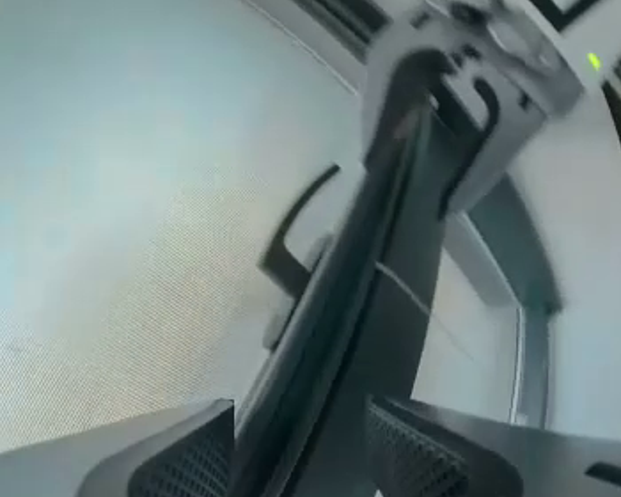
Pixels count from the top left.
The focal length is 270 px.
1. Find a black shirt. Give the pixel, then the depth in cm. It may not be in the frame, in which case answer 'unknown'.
unknown
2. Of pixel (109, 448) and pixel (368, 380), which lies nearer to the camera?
pixel (109, 448)
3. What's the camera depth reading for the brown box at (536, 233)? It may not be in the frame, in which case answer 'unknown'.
unknown
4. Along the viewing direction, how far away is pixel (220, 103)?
26.6 centimetres, roughly.
